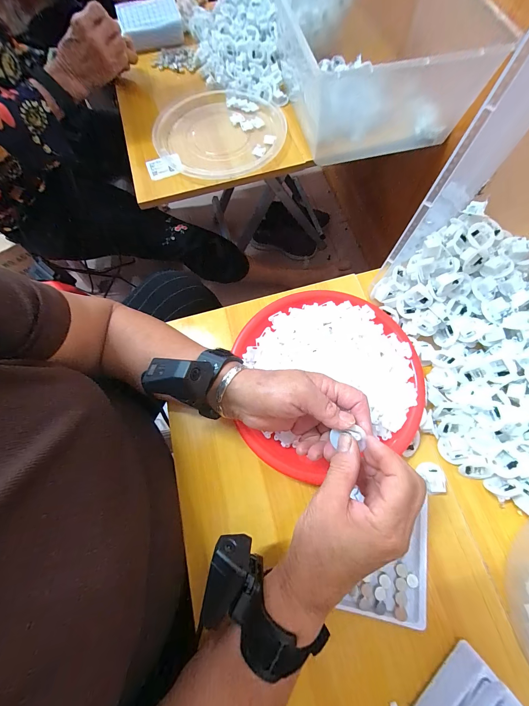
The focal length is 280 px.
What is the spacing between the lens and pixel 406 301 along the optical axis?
343 millimetres

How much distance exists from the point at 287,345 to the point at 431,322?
0.183 m

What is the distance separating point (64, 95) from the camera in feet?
1.526

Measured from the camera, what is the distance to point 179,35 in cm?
55.6

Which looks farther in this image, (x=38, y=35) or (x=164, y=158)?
(x=38, y=35)

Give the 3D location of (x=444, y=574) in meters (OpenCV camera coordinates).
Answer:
(0.188, 0.227, 0.289)

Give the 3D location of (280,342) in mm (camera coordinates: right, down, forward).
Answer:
(23, -15, 365)

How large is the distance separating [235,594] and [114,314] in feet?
0.986

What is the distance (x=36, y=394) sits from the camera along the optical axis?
0.219 m

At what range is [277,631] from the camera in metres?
0.211

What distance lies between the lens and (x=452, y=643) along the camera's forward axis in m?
0.267

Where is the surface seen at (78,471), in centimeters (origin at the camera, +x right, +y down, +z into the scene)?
(-13.5, 8.5, 21.5)

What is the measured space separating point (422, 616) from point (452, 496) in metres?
0.114

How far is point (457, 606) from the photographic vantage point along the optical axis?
11.02 inches

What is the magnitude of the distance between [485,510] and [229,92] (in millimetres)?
767

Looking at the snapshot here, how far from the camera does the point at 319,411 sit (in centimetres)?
24.2

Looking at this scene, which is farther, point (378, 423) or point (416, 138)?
point (416, 138)

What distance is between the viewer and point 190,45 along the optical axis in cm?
56.1

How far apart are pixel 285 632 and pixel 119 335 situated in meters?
0.301

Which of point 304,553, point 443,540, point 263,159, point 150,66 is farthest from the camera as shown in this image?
point 150,66

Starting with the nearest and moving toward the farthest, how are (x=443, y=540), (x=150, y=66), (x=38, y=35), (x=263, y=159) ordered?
(x=443, y=540) → (x=263, y=159) → (x=150, y=66) → (x=38, y=35)

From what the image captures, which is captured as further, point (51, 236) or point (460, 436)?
point (51, 236)

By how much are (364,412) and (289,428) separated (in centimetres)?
8.2
